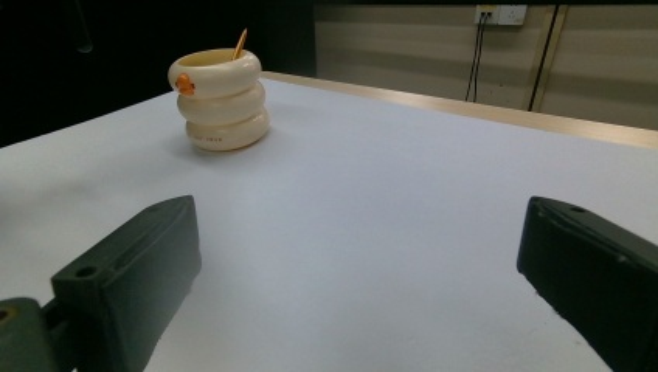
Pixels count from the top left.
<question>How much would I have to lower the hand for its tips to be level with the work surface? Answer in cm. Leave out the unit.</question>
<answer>11.3</answer>
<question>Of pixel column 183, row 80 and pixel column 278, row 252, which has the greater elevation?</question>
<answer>pixel column 183, row 80</answer>
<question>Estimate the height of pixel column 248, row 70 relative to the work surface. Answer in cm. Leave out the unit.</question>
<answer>8.8</answer>
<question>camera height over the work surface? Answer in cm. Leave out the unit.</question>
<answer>18.2</answer>
